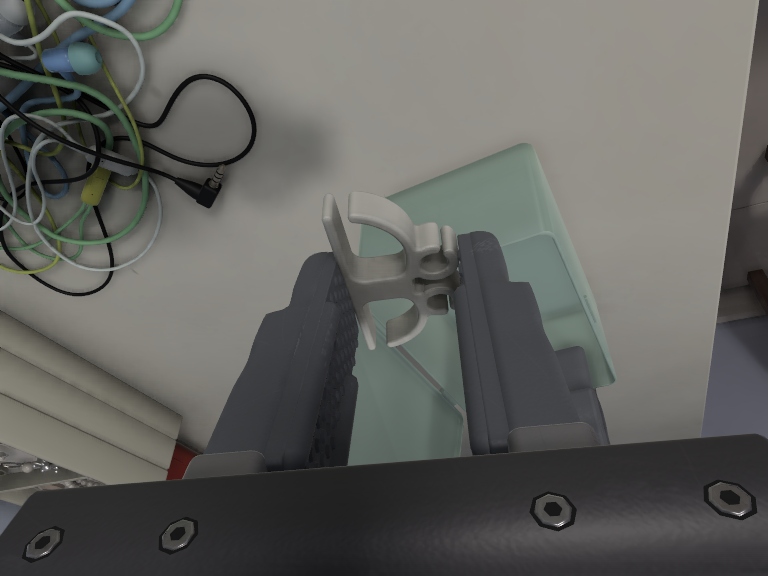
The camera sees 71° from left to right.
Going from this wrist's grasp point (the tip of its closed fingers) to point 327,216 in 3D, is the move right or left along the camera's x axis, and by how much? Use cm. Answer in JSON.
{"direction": "left", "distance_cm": 2.0}

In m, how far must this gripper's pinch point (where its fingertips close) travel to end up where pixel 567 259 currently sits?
0.100

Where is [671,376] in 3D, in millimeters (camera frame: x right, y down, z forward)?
(218, 67, 405)

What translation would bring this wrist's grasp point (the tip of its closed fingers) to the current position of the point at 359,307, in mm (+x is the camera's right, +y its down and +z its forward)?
(-13, 7, 2)

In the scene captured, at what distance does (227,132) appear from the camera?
240 millimetres

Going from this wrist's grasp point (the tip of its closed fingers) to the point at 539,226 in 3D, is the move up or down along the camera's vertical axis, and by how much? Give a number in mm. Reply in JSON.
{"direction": "up", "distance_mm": 23}

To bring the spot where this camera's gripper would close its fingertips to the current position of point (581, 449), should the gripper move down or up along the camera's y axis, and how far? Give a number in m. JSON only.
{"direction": "down", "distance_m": 0.020}

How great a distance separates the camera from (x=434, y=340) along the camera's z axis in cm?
31.3

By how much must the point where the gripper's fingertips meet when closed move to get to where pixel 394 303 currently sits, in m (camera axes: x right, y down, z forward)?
(-0.001, 0.009, 0.122)

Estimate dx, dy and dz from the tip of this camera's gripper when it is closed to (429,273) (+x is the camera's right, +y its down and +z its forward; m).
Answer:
(0.006, -0.003, -0.009)

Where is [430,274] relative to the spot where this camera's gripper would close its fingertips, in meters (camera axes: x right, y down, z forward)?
(0.007, -0.003, -0.008)

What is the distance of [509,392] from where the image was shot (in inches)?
3.43

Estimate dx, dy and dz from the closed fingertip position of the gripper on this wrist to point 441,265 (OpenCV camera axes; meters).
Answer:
(0.010, -0.005, -0.008)

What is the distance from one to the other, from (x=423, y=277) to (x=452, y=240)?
0.043 feet

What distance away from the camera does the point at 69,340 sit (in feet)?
1.252

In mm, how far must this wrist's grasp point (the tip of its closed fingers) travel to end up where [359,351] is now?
99

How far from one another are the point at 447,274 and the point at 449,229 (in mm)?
12

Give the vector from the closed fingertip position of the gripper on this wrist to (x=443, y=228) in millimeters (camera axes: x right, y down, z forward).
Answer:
(10, -15, -10)

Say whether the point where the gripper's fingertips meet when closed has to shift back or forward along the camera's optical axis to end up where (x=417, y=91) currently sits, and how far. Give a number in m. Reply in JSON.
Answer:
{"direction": "forward", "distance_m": 0.069}
